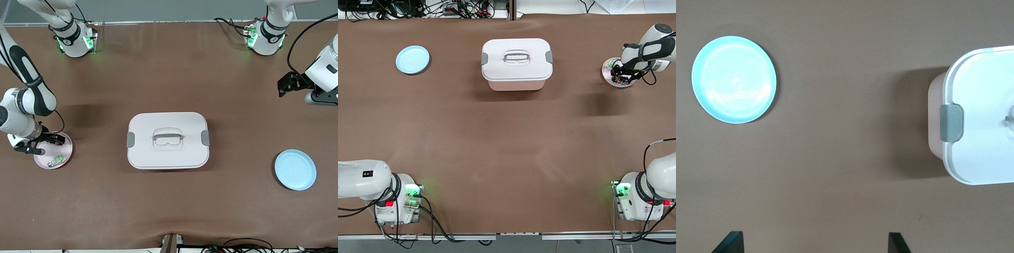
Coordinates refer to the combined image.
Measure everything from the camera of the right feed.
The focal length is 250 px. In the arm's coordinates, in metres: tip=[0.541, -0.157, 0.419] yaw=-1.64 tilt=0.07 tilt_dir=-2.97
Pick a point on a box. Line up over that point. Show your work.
Box: pixel (981, 119)
Where the gripper would land: (823, 150)
Error right in the image ≈ 0.276 m
Error up in the image ≈ 0.074 m
Image right, in the arm's axes = (cos(yaw), sin(yaw)) = (cos(-1.64), sin(-1.64)) = (-0.069, -0.998)
Image up, in the arm's axes = (-sin(yaw), cos(yaw)) = (0.998, -0.069)
Move = error right × image right + error up × image up = 0.276 × (-0.069, -0.998) + 0.074 × (0.998, -0.069) = (0.055, -0.281) m
Goal = tip + move = (0.541, -0.157) + (0.055, -0.281) = (0.596, -0.438) m
Length of the move = √(0.055² + (-0.281)²) = 0.286 m
Already lined up (within 0.02 m)? 0.286 ≥ 0.02, so no
